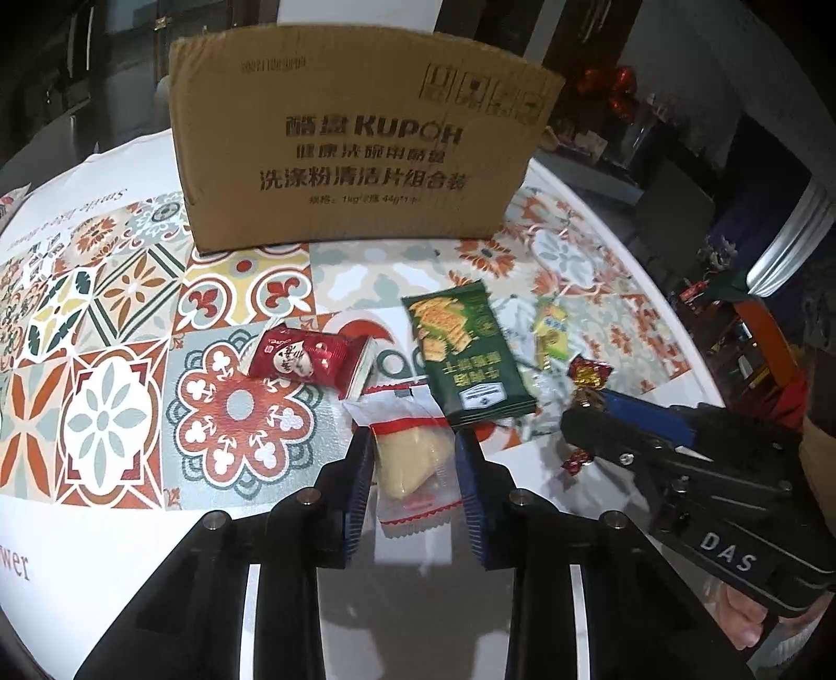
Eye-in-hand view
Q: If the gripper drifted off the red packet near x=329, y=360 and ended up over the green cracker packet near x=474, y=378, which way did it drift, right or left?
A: right
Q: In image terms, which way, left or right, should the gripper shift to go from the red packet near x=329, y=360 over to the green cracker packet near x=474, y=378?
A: right
